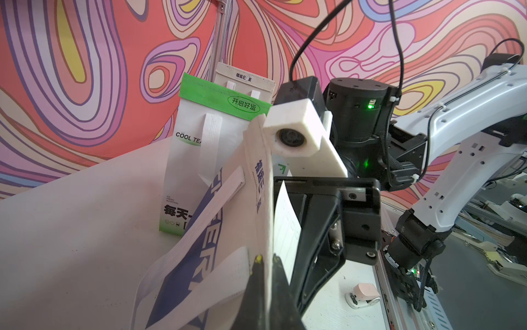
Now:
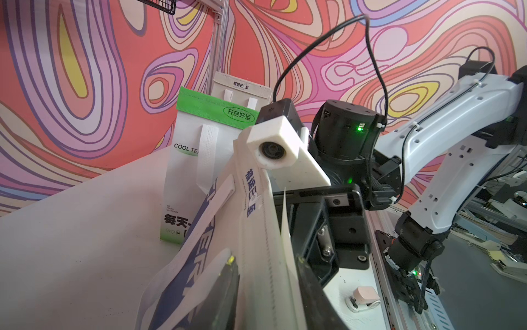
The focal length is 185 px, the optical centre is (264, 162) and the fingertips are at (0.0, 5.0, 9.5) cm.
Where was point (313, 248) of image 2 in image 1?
[324, 243]
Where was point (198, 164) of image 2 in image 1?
[201, 154]
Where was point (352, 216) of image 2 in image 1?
[367, 213]
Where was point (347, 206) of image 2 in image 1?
[363, 202]
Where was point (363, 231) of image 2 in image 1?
[377, 229]
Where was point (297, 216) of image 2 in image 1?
[310, 208]
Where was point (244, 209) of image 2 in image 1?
[255, 203]
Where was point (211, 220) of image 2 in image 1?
[217, 213]
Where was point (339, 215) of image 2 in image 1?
[353, 209]
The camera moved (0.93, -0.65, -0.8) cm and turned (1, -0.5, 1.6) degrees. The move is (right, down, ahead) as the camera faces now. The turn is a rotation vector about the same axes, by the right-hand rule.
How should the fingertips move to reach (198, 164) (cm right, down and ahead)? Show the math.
Same point in image 1: (201, 154)
Lens distortion: small
Without the rotation = (201, 154) rotated by (-1, 0.5, -1.6) degrees = (203, 159)
Parallax in x = 203 - 198 = 5 px, too small to triangulate
Depth ≈ 29.0 cm
Right of the camera = (x - centre x) × depth / focal length = (198 - 264) × 29.0 / 185 = -10.3 cm
Down from the camera = (y - centre y) × depth / focal length = (164 - 162) × 29.0 / 185 = 0.3 cm
From the fingertips = (right, down, depth) - fingertips = (-10.3, 0.3, 29.0) - (0.0, 5.0, 9.5) = (-10.3, -4.7, 19.5) cm
Would closing now pinch that exact spot? no
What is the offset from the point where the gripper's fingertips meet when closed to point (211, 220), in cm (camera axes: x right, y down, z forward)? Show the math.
Same point in image 1: (217, 213)
Lens distortion: small
Without the rotation = (217, 213) rotated by (-1, 0.5, -1.6) degrees = (220, 218)
Parallax in x = 220 - 211 = 9 px, too small to triangulate
Depth ≈ 19.8 cm
Right of the camera ≈ -5.7 cm
Down from the camera ≈ 5.9 cm
From the fingertips = (right, down, depth) - fingertips = (-5.7, 5.9, 19.8) - (0.0, 5.0, 9.5) = (-5.7, 0.9, 10.3) cm
Would closing now pinch that exact spot? no
